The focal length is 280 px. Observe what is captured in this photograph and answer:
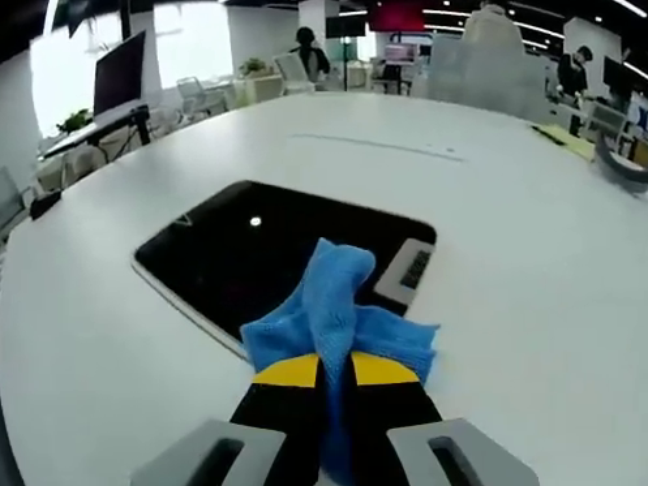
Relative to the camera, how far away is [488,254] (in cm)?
19.0

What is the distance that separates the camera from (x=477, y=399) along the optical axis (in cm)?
10.6

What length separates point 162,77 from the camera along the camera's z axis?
3473 millimetres

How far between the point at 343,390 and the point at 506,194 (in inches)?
11.32

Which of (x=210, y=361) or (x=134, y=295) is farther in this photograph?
(x=134, y=295)

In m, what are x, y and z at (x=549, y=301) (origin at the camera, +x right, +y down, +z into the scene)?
(0.161, 0.043, 0.144)

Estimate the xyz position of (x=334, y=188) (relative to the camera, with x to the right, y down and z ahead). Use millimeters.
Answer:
(11, -59, 292)

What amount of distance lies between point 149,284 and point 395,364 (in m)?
0.192

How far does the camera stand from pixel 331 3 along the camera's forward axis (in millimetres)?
4410

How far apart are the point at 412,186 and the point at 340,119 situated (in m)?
0.361

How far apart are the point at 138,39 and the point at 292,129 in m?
0.595

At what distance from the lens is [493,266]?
180 mm

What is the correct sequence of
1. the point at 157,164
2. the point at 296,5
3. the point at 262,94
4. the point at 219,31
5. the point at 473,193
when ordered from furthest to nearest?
the point at 296,5, the point at 219,31, the point at 262,94, the point at 157,164, the point at 473,193

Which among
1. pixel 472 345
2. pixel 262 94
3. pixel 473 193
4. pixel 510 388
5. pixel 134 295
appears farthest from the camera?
pixel 262 94

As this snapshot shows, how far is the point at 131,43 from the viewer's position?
50.1 cm

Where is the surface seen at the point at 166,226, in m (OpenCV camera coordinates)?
(-0.159, -0.016, 0.245)

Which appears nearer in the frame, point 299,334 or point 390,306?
point 299,334

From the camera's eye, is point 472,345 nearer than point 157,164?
Yes

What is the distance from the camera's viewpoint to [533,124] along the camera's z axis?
63.9 centimetres

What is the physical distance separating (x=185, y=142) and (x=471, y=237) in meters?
0.596

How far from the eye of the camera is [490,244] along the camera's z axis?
20.0 cm

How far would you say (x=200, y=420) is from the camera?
10.7cm

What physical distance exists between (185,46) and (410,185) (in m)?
5.397
